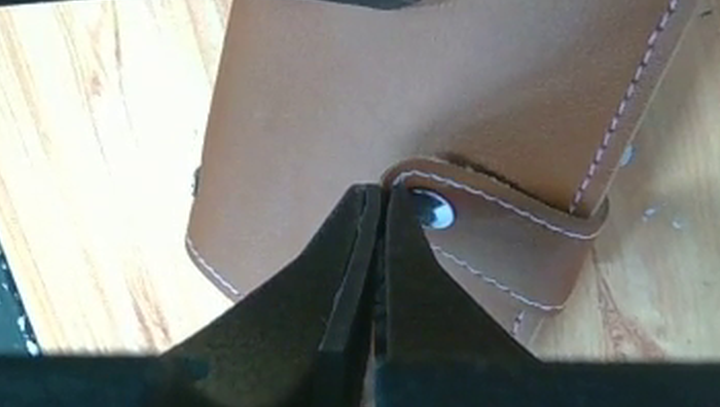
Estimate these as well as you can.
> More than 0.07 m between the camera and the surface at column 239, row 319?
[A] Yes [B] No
A
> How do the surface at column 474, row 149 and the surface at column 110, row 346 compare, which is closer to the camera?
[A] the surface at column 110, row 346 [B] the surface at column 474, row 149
B
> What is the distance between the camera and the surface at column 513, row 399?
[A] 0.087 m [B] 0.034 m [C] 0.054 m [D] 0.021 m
B
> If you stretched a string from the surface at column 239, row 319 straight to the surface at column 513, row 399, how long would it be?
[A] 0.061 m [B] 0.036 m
A
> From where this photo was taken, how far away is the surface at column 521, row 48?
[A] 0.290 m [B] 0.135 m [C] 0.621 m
B
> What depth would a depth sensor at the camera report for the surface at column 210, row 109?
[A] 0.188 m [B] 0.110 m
A
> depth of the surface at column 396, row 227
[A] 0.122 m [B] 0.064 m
A
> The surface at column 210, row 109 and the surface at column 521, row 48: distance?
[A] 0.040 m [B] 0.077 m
B
